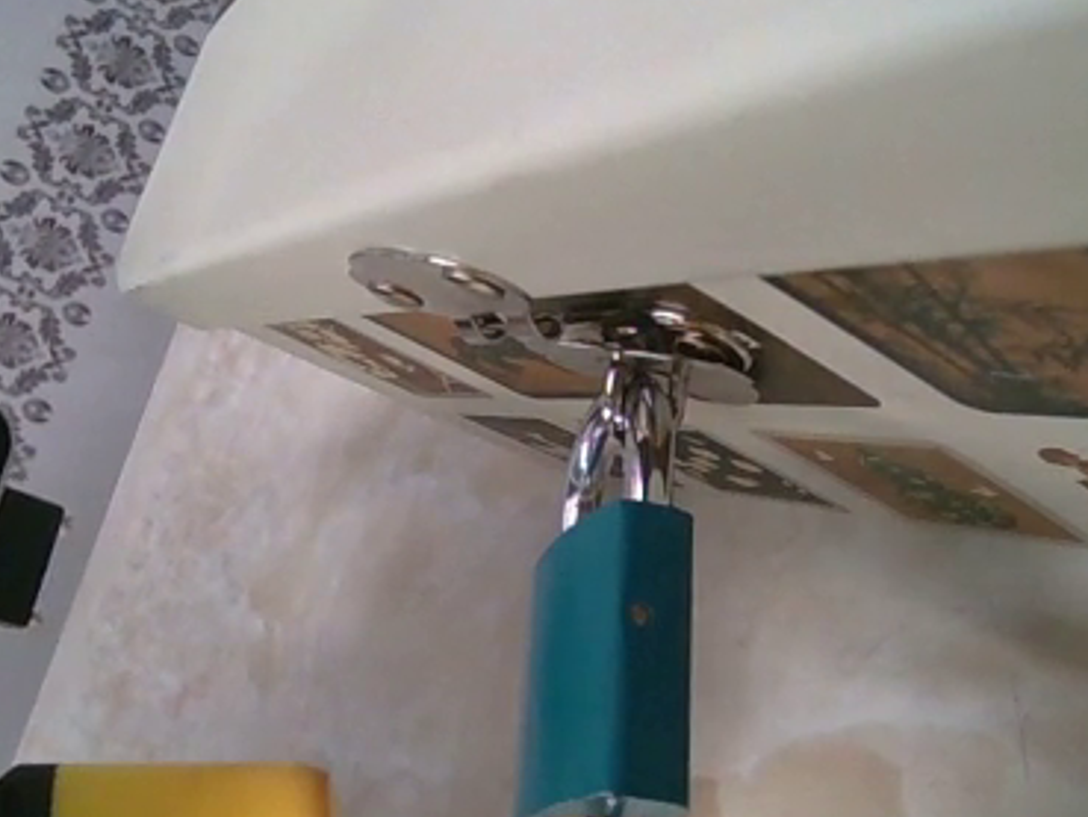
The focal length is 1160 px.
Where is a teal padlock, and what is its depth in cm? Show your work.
Position in the image: (608, 671)
Endpoints: (528, 673), (687, 675)
Apparent size = √((687 - 528)² + (675 - 673)²) = 159 px
Actual size ≈ 1.3 cm
Distance = focal length × actual size / apparent size = 1160 × 1.3 / 159 = 9.5 cm
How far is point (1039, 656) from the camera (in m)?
0.122
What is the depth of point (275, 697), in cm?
30.0
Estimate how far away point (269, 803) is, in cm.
12.7
